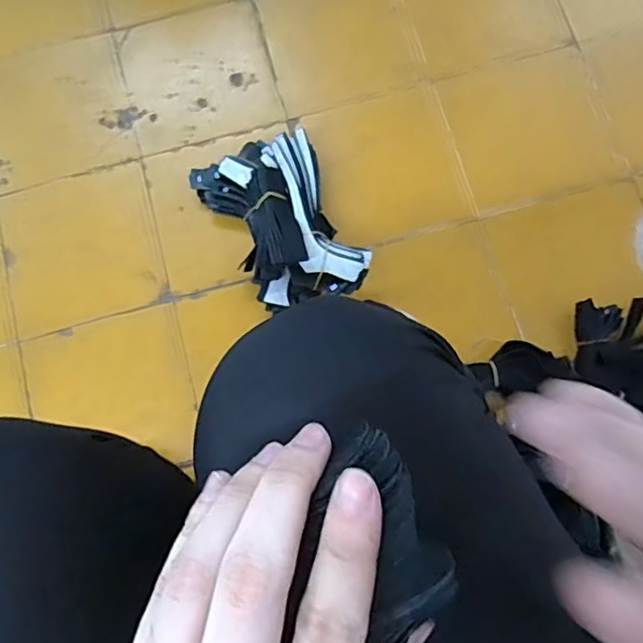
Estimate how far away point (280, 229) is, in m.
0.67
